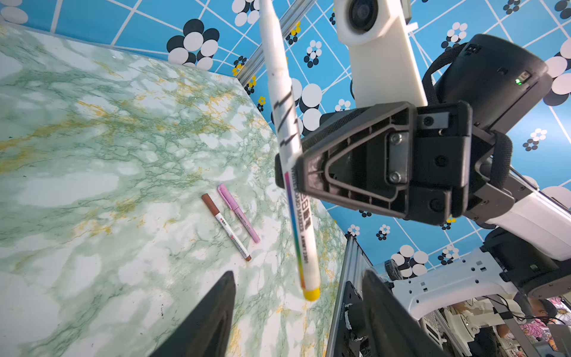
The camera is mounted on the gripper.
Prompt: Relative to the gripper in the camera image, which side does the brown cap at 207,198 leave unoccupied, left or right?
Response: right

Prompt: If this photo were flipped upside down, would the pink pen at 224,194 appear above the white pen at 282,102?
Response: yes

Prompt: Tearing strips off a print of this image starting at its top, which of the brown cap at 207,198 or the white pen at 282,102 is torn away first?
Response: the white pen

